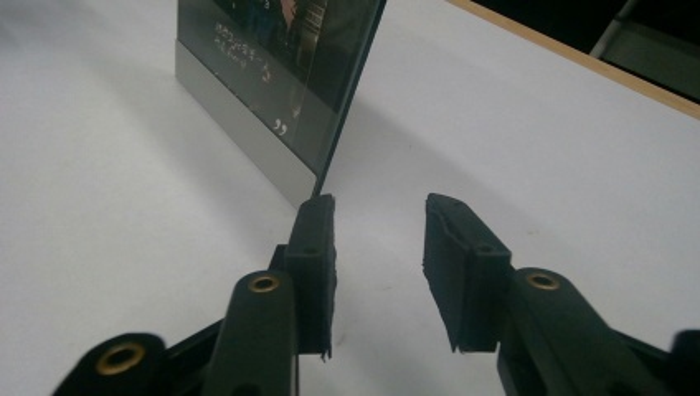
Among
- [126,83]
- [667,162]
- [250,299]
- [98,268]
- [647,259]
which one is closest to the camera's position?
[250,299]

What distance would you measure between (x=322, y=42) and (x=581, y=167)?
0.21 meters

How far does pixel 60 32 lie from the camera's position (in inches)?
10.72

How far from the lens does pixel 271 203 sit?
196 millimetres

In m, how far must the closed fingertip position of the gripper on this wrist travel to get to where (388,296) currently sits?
0.07

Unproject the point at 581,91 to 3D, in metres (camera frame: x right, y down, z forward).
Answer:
(0.217, -0.099, 0.332)

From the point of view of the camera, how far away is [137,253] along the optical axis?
16.6 centimetres

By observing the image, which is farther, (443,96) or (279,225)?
(443,96)

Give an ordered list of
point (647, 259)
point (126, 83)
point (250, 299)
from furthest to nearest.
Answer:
point (126, 83), point (647, 259), point (250, 299)

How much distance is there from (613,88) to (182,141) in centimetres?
38.6

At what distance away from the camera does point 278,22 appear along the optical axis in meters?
0.16

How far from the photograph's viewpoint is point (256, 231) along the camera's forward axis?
0.599 feet

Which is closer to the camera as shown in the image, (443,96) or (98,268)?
(98,268)

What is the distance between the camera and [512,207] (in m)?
0.22

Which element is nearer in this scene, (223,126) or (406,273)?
(406,273)

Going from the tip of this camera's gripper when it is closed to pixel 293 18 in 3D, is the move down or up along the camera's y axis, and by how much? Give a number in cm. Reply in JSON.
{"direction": "up", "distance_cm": 8.6}

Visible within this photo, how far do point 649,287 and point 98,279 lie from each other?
10.98 inches

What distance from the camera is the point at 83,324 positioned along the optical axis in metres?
0.14

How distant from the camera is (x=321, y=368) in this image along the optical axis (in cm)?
14.5

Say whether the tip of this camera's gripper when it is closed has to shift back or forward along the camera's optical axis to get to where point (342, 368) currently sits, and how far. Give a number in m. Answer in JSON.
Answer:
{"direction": "forward", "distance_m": 0.034}

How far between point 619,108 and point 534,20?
146.8 centimetres

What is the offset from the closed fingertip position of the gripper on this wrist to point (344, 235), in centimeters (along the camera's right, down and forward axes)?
(-1.2, 1.3, 7.7)

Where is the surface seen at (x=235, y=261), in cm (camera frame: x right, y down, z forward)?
(-5.4, 3.0, 17.0)

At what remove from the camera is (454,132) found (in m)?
0.26

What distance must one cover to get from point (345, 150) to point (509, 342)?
17.6cm

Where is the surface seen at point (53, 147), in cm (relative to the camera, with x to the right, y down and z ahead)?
(-16.6, -2.8, 19.9)

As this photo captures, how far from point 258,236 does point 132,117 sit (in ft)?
0.40
